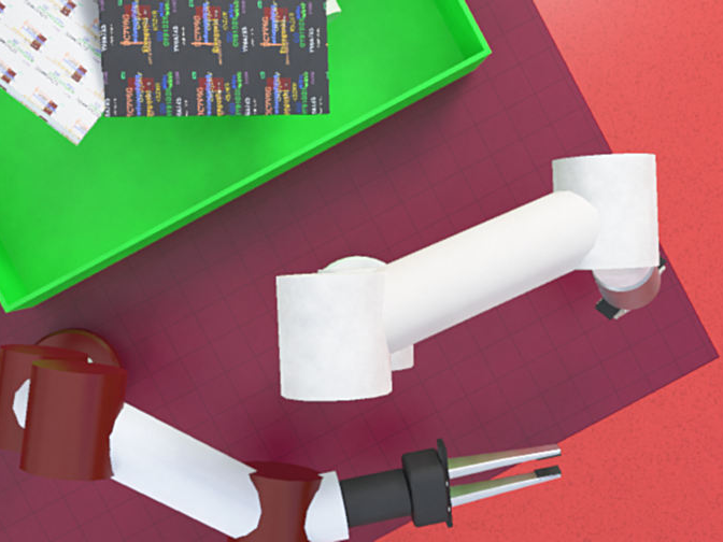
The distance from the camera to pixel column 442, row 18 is 1.3 m.
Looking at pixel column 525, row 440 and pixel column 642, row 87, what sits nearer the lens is pixel column 525, row 440.
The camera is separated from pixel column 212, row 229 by 1.3 m.
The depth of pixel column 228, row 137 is 1.3 m.
